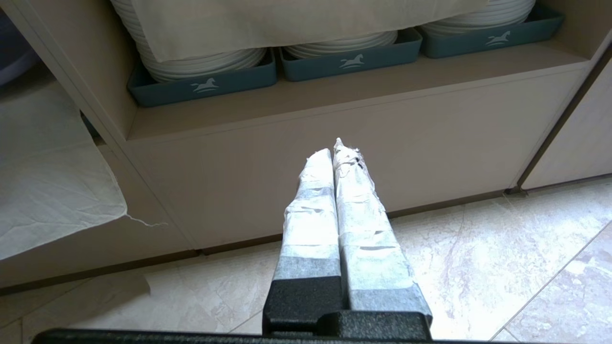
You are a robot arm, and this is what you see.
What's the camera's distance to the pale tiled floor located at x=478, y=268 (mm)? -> 694 mm
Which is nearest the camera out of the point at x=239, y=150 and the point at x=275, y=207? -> the point at x=239, y=150
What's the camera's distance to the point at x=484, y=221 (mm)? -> 769 mm
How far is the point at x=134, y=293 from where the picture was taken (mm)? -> 747 mm
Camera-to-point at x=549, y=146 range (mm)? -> 665 mm
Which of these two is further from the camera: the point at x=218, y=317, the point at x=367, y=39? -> the point at x=218, y=317
